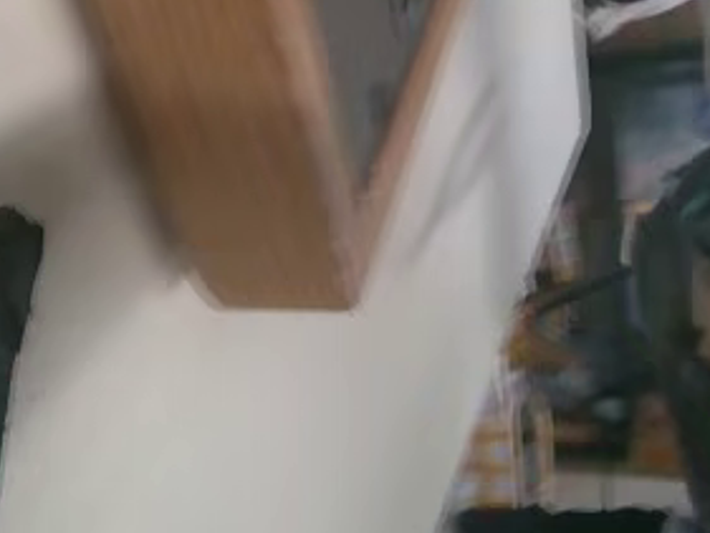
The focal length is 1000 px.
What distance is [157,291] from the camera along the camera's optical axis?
129 mm

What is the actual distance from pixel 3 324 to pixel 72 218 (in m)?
0.03

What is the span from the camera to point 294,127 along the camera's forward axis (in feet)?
0.36

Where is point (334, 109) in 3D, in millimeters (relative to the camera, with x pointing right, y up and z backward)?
(-2, 18, -115)

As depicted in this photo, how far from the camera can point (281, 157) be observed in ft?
0.37

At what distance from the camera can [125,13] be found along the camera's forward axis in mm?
104

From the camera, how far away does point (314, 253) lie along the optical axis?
12.2cm

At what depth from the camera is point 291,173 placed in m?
0.11

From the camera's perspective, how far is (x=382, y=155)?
0.455 feet

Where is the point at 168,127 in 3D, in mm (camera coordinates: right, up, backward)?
(-22, 16, -114)

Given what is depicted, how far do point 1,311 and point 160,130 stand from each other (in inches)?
1.41

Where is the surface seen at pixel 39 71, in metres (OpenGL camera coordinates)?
(-0.033, 0.020, -0.100)

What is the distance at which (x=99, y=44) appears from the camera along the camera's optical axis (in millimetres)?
110

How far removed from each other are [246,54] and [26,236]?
0.03 m

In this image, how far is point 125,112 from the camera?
0.382 feet
